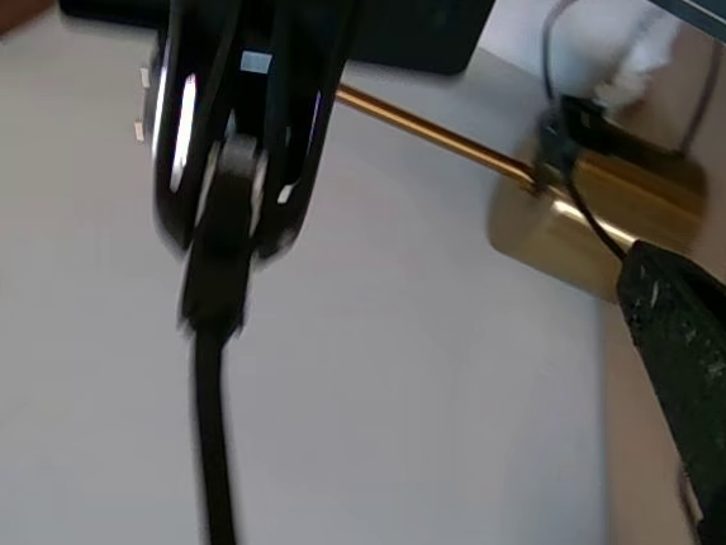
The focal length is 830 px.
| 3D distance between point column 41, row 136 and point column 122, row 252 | 10.3 cm |
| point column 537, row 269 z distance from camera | 65.9 cm |
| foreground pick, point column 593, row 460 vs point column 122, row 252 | point column 122, row 252 |
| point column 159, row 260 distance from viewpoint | 52.1 cm |
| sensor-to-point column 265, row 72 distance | 16.7 cm |
